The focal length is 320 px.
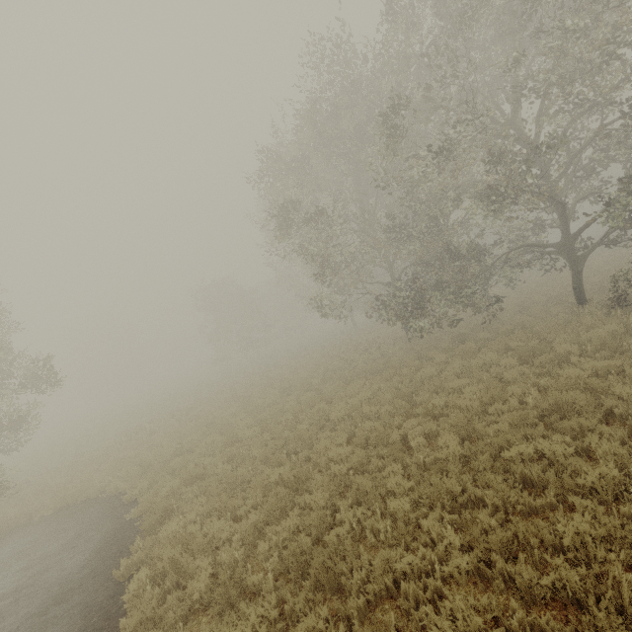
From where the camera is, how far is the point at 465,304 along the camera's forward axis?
15.8 m

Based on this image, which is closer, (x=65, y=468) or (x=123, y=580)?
(x=123, y=580)

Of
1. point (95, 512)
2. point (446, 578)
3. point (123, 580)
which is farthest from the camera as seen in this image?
point (95, 512)

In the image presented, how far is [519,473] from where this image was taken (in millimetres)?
5941

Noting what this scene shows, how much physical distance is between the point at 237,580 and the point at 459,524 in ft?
13.2

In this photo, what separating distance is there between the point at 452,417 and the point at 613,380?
13.4ft

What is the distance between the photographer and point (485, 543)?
4.59m

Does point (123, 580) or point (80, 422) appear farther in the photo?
point (80, 422)

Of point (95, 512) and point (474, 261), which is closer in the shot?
point (95, 512)

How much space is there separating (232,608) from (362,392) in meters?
8.17

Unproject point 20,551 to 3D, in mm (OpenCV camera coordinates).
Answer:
(-10098, 8041, 10789)

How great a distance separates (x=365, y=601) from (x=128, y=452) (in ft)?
53.3

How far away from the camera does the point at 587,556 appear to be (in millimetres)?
4242

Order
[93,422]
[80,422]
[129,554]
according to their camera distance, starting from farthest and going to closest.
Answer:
[80,422] > [93,422] > [129,554]

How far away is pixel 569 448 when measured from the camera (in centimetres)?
577

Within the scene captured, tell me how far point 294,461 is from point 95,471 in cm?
1309

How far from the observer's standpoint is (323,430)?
11117mm

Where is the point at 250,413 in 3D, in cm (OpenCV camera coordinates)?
(-352, 521, 1694)

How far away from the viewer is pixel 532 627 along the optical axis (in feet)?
12.2

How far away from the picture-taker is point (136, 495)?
11.9 meters

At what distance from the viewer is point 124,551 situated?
8516mm

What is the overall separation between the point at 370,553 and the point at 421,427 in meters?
4.24
